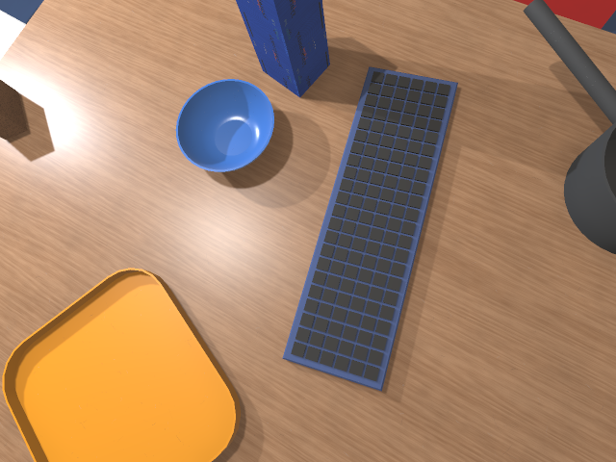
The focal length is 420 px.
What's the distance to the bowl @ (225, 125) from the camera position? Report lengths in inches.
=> 24.9
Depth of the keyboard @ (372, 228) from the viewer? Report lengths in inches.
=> 21.8
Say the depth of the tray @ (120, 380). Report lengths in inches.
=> 22.2
